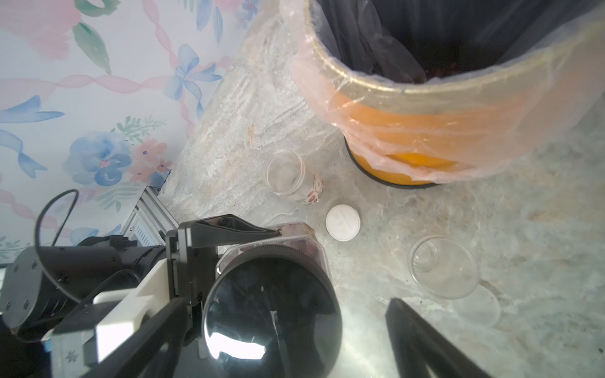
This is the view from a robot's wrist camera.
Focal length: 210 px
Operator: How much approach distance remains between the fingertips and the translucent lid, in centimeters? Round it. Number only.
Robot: 14
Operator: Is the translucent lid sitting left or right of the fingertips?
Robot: right
